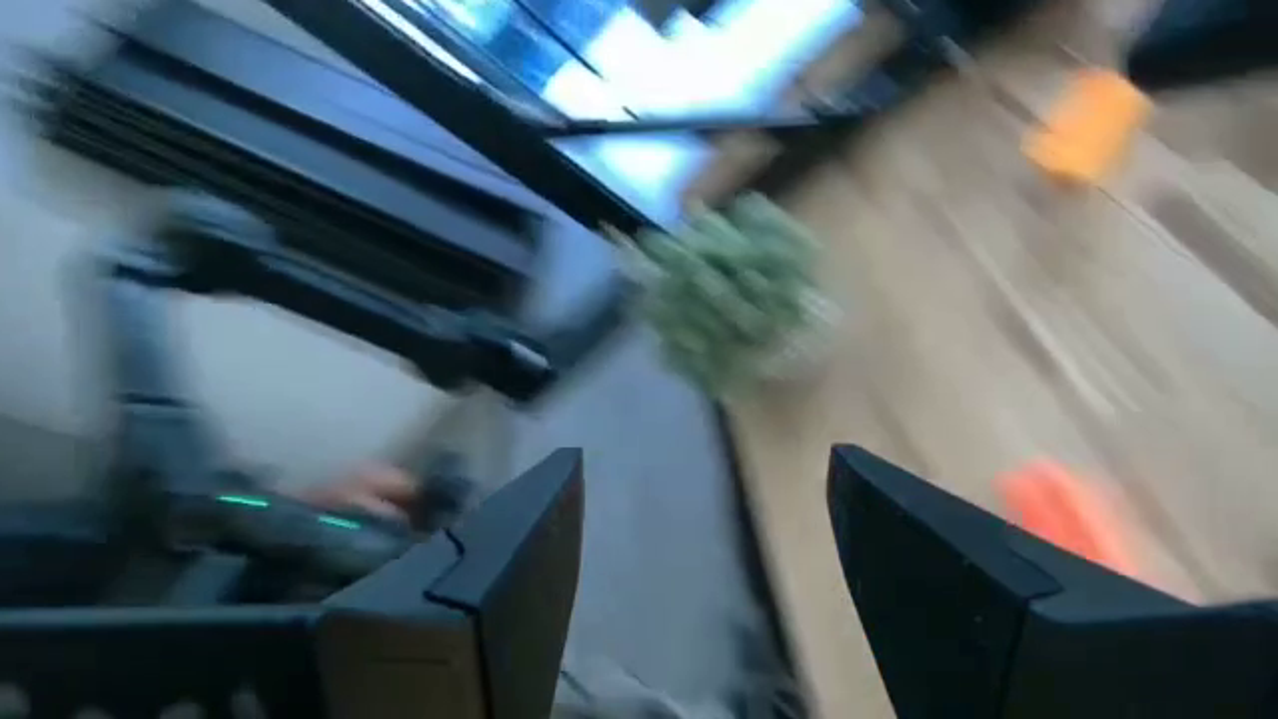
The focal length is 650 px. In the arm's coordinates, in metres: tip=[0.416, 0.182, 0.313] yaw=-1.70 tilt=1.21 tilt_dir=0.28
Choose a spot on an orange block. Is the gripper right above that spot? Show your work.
Orange block: pixel (1081, 140)
Where the gripper would land: (1200, 718)
Gap right in the image ≈ 0.084 m, ignoring height (the point only appears left of the landing spot because of the viewpoint)
Gap up in the image ≈ 0.317 m
Image right, in the arm's axes = (cos(yaw), sin(yaw)) = (cos(-1.70), sin(-1.70)) = (-0.129, -0.992)
Image up, in the arm's axes = (-sin(yaw), cos(yaw)) = (0.992, -0.129)
Move = gap right × image right + gap up × image up = 0.084 × (-0.129, -0.992) + 0.317 × (0.992, -0.129) = (0.304, -0.124) m
New position = tip + move = (0.416, 0.182) + (0.304, -0.124) = (0.720, 0.058) m
Length of the move = √(0.304² + (-0.124)²) = 0.328 m
Lined up (within 0.02 m)? 0.328 ≥ 0.02, so no
